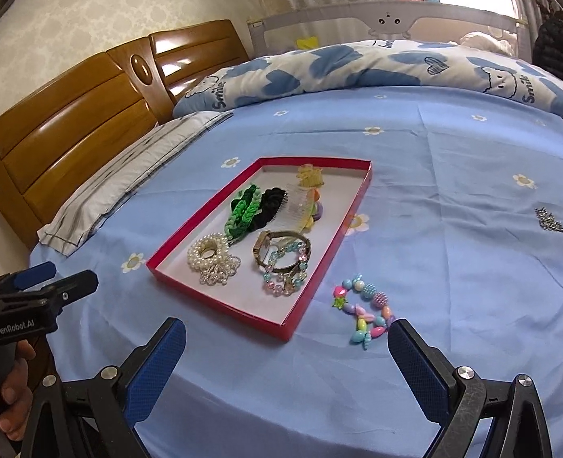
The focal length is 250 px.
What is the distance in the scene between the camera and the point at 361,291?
0.215 meters

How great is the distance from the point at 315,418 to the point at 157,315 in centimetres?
20.2

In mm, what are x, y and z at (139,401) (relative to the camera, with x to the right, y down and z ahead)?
(-48, 56, 57)

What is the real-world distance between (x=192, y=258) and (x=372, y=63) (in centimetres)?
87.4

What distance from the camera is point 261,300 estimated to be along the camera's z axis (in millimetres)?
239

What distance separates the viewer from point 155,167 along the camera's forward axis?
656 millimetres

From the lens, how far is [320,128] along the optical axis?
556 millimetres

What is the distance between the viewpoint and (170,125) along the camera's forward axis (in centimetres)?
83.6

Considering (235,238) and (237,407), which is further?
(235,238)

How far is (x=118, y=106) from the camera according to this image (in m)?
0.838

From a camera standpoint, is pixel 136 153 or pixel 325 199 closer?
pixel 325 199

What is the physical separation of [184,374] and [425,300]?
22.7cm

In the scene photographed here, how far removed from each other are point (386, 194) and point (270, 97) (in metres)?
0.767

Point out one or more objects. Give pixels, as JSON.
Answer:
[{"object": "bead bracelet", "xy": [362, 309]}, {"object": "rhinestone clip", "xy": [549, 219]}]

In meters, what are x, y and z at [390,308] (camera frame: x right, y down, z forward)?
(0.095, 0.068, 0.194)

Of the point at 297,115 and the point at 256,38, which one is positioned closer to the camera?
the point at 297,115

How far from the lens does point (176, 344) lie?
0.094m

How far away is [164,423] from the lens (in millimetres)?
151
